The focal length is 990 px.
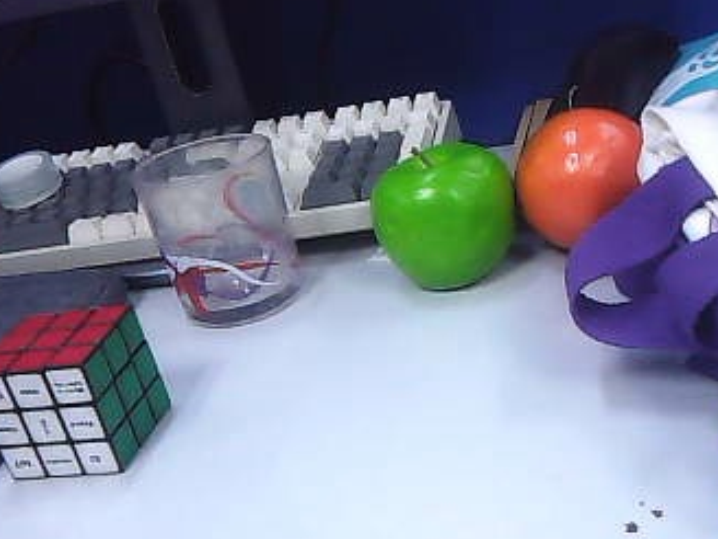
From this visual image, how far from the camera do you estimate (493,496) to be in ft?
1.220

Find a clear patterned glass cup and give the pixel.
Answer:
(219, 226)

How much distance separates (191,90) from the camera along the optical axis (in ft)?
2.444

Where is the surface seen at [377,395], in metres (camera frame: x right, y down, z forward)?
(0.009, 0.059, 0.462)

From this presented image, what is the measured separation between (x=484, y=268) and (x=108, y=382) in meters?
0.205

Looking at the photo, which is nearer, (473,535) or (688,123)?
(473,535)

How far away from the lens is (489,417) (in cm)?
42.2

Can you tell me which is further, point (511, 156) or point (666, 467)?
point (511, 156)

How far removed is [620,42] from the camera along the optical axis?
596 mm

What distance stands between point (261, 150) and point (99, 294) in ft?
0.445

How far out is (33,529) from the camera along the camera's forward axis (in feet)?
1.403

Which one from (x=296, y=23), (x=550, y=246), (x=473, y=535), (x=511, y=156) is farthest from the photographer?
(x=296, y=23)

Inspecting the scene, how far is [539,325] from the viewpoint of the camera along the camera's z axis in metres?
0.485

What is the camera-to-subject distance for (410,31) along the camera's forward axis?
72.6cm

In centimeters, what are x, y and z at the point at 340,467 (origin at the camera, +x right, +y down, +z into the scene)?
(-0.8, 8.3, 41.4)

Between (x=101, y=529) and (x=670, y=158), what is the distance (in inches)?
11.53

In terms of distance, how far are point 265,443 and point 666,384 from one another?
0.178 meters

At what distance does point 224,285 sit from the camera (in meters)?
0.558
